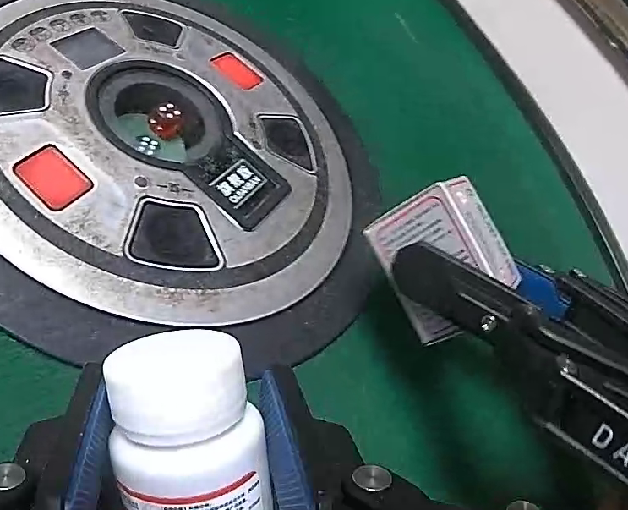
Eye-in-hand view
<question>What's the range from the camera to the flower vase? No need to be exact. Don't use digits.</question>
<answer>no flower vase visible</answer>
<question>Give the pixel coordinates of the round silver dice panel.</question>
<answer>(125, 170)</answer>
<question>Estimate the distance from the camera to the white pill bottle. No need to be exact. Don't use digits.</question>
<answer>eighty-six millimetres</answer>
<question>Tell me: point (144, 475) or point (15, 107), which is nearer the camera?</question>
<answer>point (144, 475)</answer>
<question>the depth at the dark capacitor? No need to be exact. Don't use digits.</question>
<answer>not in view</answer>
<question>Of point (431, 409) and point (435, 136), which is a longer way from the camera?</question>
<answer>point (435, 136)</answer>
